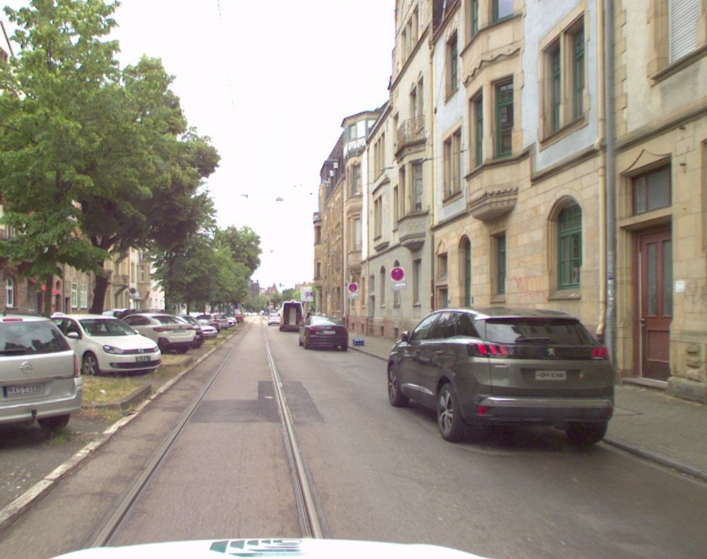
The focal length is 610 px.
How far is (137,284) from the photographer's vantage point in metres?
72.6

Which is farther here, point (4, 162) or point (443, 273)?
point (443, 273)

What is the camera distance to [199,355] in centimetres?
2013

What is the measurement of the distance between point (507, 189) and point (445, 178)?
6.70 metres

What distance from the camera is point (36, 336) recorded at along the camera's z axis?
20.4ft

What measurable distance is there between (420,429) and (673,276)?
5.56 m

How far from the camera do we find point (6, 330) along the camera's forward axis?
20.0 ft

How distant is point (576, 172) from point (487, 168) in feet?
12.2

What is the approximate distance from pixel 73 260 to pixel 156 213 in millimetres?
8606

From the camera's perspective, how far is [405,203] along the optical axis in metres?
26.4

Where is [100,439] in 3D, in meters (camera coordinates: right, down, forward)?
(-2.94, 1.82, 6.53)

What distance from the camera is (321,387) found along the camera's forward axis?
1205 centimetres

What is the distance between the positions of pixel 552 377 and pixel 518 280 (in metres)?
10.0

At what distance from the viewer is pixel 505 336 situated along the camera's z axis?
23.4 ft

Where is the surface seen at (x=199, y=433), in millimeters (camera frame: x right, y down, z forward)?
(-1952, 1904, 7303)

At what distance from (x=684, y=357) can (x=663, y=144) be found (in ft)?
11.4

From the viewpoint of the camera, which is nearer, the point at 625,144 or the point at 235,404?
the point at 235,404

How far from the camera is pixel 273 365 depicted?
17.0 m

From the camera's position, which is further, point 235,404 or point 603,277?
point 603,277

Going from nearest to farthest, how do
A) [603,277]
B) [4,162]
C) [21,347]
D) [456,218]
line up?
[21,347], [4,162], [603,277], [456,218]

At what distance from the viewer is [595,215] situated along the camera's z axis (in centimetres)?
1338

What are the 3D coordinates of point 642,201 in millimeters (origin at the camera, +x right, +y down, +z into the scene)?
(5129, -1377, 12406)

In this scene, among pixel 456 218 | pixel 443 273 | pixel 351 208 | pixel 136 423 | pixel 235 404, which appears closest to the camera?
pixel 136 423
